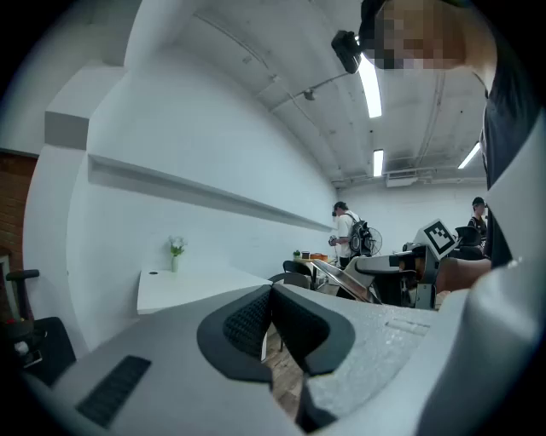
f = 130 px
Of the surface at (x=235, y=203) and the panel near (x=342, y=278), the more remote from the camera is the surface at (x=235, y=203).
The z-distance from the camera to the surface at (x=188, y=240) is one hundred one centimetres.
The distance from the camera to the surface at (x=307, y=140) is two hundred sixty-three centimetres.
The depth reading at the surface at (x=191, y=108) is eighty-seven centimetres.
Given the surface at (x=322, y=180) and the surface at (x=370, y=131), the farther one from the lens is the surface at (x=322, y=180).
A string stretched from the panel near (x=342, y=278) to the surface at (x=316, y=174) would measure three hundred thirty centimetres.
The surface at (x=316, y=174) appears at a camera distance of three hundred thirteen centimetres.
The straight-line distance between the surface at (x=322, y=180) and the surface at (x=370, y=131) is one hundred eighty-one centimetres.
